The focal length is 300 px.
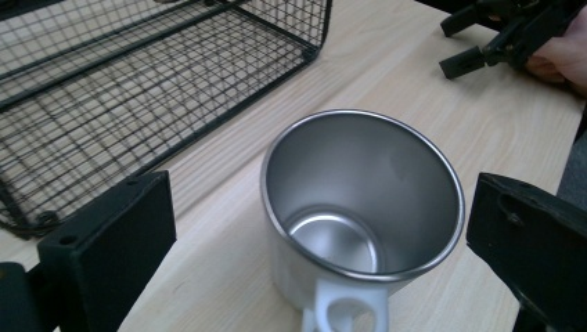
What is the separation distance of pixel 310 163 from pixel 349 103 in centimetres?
14.8

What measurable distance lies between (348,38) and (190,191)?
0.284 m

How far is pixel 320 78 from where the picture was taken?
1.093 feet

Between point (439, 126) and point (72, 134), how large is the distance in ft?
1.121

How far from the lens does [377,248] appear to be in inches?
7.87

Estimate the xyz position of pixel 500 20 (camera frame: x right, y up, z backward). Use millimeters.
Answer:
(250, 177, -360)

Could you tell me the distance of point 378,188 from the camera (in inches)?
7.52

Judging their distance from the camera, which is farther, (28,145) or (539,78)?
(539,78)

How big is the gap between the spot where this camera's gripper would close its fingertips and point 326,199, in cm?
9.9

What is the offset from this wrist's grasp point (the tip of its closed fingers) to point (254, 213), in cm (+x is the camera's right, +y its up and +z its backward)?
(-4.0, -2.9, -11.5)

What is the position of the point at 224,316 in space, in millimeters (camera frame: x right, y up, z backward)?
(-43, -93, -185)

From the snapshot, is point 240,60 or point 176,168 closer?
point 176,168

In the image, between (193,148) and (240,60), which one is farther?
(240,60)

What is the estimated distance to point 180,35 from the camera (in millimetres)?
368

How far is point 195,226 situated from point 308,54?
0.767 ft

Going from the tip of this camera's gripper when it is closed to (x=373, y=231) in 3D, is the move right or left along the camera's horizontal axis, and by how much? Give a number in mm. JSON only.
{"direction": "right", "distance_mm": 44}

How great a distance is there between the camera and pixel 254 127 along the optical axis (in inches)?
11.13

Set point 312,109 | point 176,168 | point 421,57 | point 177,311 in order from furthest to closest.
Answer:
1. point 421,57
2. point 312,109
3. point 176,168
4. point 177,311

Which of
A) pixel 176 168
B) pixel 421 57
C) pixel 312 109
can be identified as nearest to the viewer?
pixel 176 168

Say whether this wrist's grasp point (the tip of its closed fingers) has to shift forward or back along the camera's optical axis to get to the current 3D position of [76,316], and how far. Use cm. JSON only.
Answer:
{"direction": "back", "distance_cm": 5.8}

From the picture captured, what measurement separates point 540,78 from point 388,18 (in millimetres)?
204

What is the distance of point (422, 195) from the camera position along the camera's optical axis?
0.548ft

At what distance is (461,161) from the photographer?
0.272 meters

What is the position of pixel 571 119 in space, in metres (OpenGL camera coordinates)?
(0.292, 0.049, -0.314)

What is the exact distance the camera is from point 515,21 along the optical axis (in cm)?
29.9

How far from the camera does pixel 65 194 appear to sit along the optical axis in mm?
228

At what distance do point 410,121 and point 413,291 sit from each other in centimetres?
16.8
